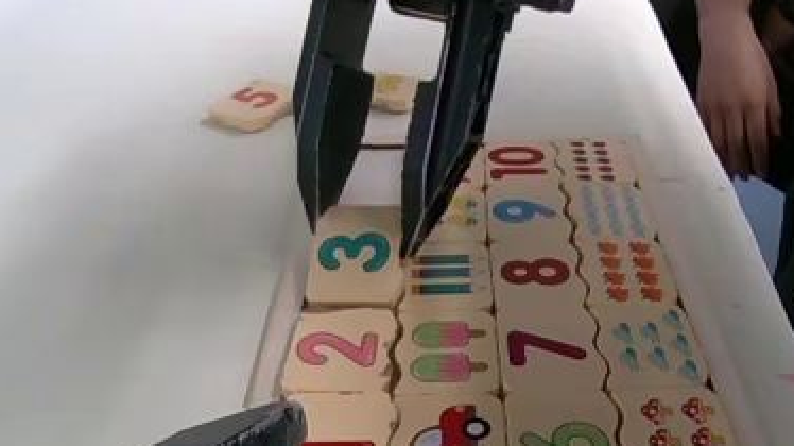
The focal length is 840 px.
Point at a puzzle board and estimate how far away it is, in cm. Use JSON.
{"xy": [572, 415], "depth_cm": 21.9}
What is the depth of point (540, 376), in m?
0.230
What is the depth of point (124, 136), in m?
0.342
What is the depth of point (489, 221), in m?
0.289
